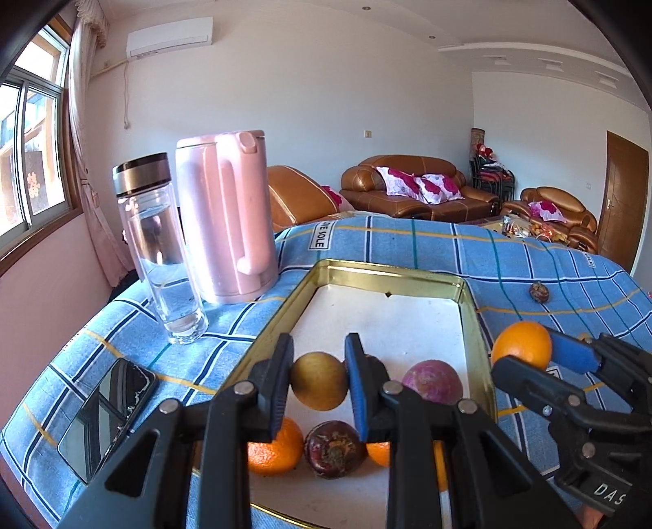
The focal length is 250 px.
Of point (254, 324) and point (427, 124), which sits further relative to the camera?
point (427, 124)

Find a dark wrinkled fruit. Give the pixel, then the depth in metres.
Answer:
(334, 447), 0.134 metres

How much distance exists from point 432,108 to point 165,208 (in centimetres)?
392.4

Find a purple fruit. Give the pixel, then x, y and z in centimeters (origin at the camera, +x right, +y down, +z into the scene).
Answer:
(431, 383), at (8.0, 7.4, 15.3)

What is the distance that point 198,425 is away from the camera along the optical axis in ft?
0.206

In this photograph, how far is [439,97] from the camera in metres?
2.683

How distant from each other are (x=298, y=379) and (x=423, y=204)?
2.326 meters

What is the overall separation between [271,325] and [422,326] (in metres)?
0.171

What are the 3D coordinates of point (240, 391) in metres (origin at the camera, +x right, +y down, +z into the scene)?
(-0.027, 0.038, 0.076)

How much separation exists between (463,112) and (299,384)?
476.1 centimetres

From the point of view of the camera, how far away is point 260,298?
34.2cm

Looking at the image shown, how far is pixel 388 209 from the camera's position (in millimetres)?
2048

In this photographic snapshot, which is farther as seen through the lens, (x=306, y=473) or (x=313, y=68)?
(x=313, y=68)

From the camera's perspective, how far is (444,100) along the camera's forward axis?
2740 millimetres

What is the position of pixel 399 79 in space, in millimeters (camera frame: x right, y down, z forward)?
(1031, -2565, 2315)

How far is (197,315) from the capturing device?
278 millimetres

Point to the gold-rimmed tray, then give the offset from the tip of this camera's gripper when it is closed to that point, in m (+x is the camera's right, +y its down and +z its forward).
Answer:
[468, 309], offset (0.166, -0.001, 0.109)

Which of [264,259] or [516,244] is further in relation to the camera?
[516,244]

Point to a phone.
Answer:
(106, 411)

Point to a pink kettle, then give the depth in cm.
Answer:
[228, 215], 27.1 cm

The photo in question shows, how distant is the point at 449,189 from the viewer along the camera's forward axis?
8.389 ft

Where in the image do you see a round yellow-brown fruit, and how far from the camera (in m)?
[319, 383], 0.094 m

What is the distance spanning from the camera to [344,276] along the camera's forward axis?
0.337 m
